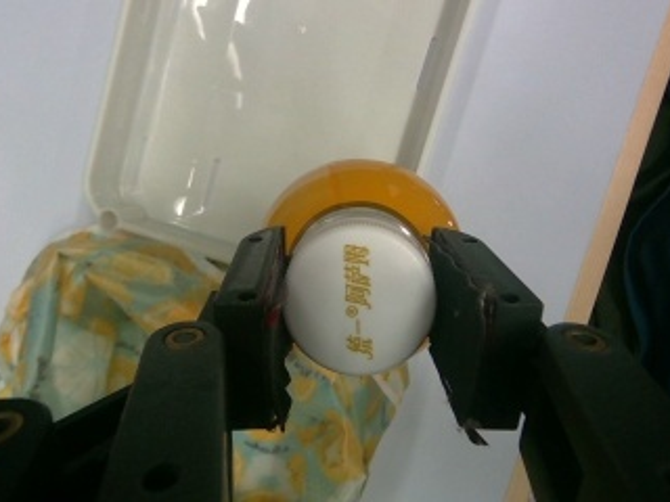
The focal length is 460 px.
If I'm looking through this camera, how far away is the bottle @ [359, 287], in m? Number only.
0.093
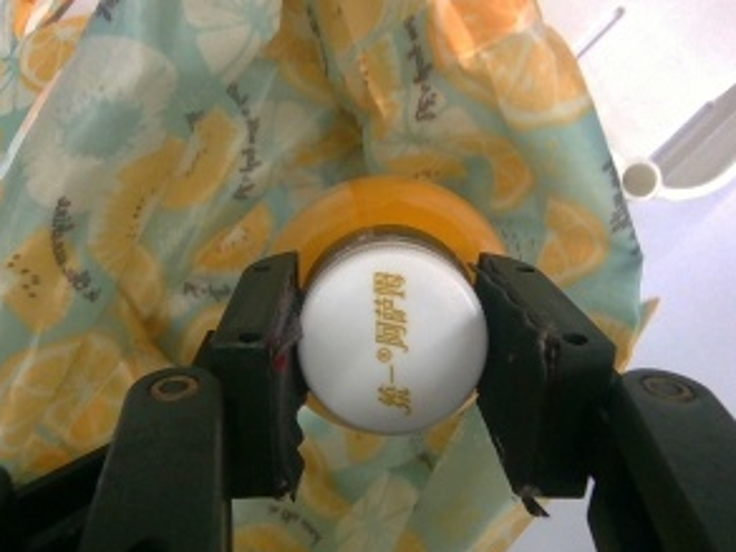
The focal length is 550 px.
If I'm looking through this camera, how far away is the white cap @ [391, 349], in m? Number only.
0.092
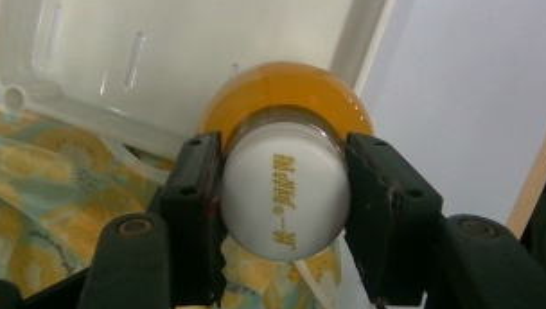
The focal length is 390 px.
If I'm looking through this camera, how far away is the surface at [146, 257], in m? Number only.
0.064
